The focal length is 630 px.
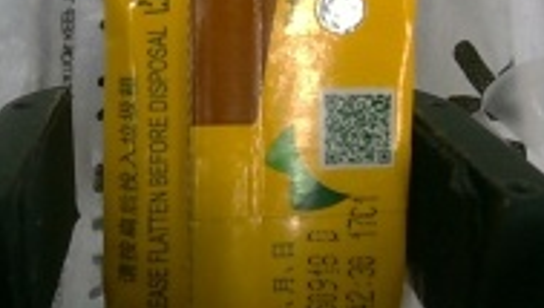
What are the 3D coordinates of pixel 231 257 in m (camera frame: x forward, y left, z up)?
(0.070, 0.005, -0.011)

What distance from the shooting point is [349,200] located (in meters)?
0.072

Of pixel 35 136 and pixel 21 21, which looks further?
pixel 21 21

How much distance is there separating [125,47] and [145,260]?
0.078 feet

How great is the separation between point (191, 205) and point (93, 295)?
122mm

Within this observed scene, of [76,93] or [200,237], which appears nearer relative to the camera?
[200,237]

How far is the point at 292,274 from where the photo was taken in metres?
0.072

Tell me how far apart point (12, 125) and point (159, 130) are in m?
0.030

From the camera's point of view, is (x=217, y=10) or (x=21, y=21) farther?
(x=21, y=21)

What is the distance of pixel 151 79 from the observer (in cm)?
6.6

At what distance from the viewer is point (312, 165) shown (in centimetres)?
7.0

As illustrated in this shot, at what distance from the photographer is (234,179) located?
0.069 meters

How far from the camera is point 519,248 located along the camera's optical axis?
73 millimetres

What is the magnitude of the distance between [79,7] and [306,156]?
121 millimetres

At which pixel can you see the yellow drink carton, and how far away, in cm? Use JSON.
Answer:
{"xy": [257, 171], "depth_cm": 6.9}

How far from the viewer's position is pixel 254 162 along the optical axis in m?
0.069

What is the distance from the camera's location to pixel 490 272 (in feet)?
0.243

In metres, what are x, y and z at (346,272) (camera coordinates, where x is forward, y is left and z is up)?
(0.074, -0.008, -0.013)
